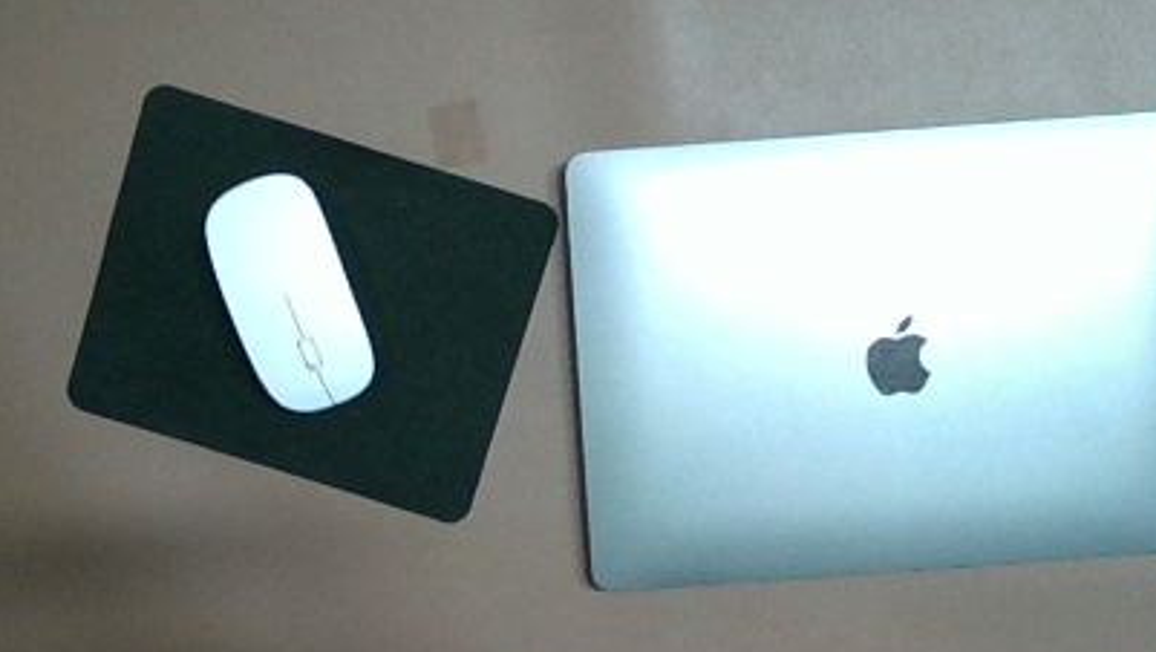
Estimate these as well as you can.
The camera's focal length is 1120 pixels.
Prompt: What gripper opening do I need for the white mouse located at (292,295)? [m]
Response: I'd estimate 0.056 m.

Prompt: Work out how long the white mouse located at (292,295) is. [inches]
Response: That's around 4.4 in.

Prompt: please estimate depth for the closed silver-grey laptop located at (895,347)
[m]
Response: I'd estimate 0.532 m.

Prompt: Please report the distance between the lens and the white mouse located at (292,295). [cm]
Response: Looks like 51.8 cm.

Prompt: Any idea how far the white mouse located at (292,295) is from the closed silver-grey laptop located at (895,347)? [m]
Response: The distance is about 0.286 m.

